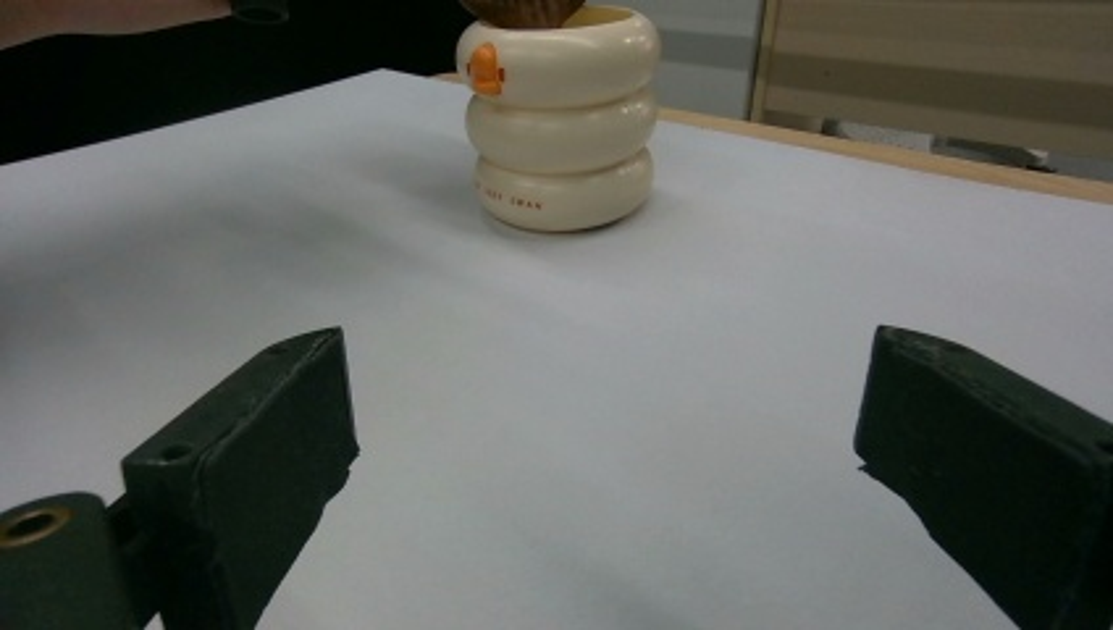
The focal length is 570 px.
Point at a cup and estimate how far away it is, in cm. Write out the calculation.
Position in the image: (563, 106)
Endpoints: (467, 134), (657, 107)
Size in the image = sqrt((657 - 467)**2 + (134 - 107)**2) = 192 px
Physical size ~ 9.8 cm
Depth = focal length * physical size / size in the image = 570 * 9.8 / 192 = 29.1 cm
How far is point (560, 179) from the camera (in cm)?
28.8
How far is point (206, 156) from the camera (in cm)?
43.8
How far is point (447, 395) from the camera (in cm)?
21.0
